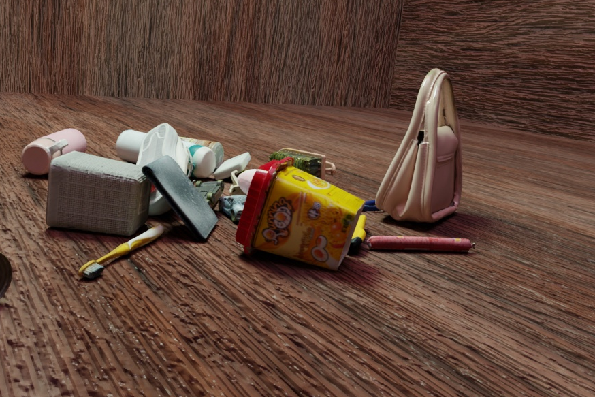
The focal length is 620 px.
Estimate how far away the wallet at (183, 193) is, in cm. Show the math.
Opposite edges: (153, 160), (211, 231)
True size parallel to the image plane ≈ 12.0 cm
Size in pixels = sqrt((211 - 153)^2 + (231 - 160)^2) = 92 px
Distance = focal length * true size / size in pixels = 620 * 12.0 / 92 = 80.9 cm
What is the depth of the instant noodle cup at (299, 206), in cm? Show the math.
Opposite edges: (246, 197), (355, 227)
True size parallel to the image plane ≈ 13.6 cm
Size in pixels = sqrt((355 - 246)^2 + (227 - 197)^2) = 113 px
Distance = focal length * true size / size in pixels = 620 * 13.6 / 113 = 74.6 cm
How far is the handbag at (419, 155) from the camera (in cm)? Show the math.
Opposite edges: (448, 75), (391, 217)
True size parallel to the image plane ≈ 24.1 cm
Size in pixels = sqrt((448 - 391)^2 + (217 - 75)^2) = 153 px
Distance = focal length * true size / size in pixels = 620 * 24.1 / 153 = 97.7 cm
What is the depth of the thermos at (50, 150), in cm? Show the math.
Opposite edges: (24, 167), (81, 132)
True size parallel to the image plane ≈ 12.5 cm
Size in pixels = sqrt((81 - 24)^2 + (167 - 132)^2) = 67 px
Distance = focal length * true size / size in pixels = 620 * 12.5 / 67 = 115.7 cm
